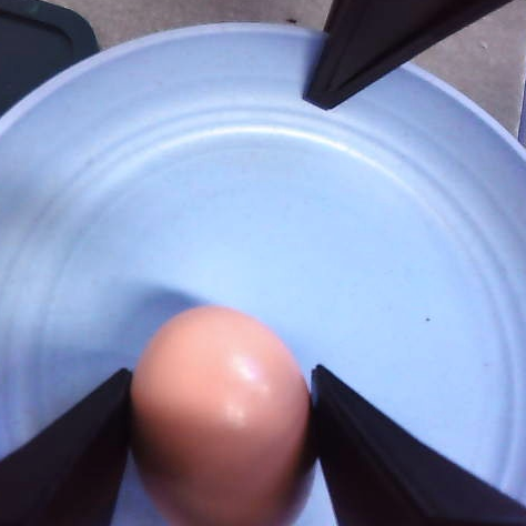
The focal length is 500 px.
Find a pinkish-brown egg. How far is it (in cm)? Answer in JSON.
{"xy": [221, 395], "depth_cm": 11.0}
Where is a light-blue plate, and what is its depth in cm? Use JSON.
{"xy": [167, 179], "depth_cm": 17.5}
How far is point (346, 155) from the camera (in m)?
0.19
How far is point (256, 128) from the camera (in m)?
0.18
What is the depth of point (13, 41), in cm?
26.0
